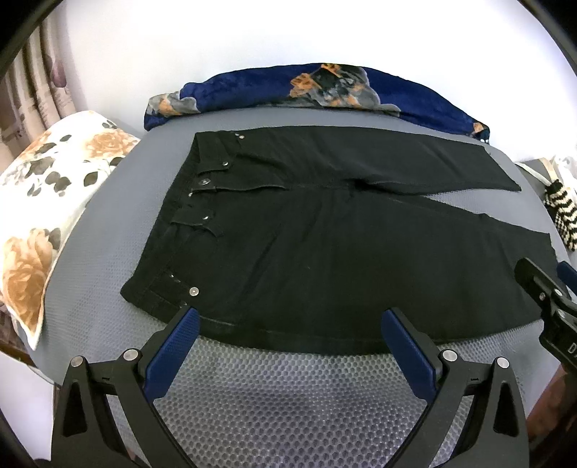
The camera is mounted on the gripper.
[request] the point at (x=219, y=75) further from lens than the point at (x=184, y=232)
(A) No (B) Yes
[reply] (B)
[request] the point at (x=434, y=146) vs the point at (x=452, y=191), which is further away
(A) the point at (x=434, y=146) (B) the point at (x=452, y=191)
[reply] (A)
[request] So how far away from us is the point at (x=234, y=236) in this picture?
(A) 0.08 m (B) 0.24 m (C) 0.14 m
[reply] (B)
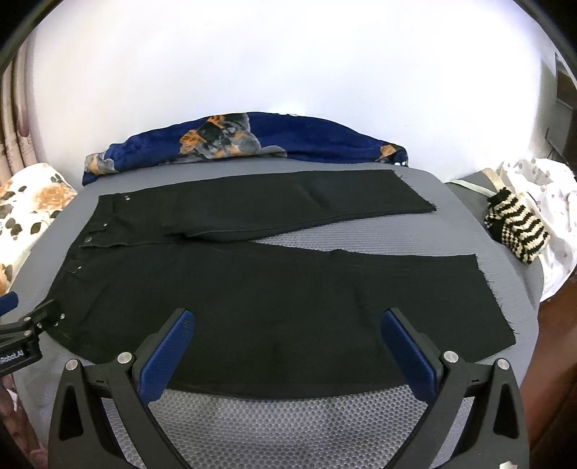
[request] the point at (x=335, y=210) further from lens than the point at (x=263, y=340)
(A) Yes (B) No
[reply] (A)
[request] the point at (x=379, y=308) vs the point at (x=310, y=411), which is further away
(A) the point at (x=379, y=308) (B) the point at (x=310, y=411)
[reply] (A)
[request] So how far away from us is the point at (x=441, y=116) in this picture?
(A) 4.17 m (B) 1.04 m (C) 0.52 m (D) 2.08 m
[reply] (C)
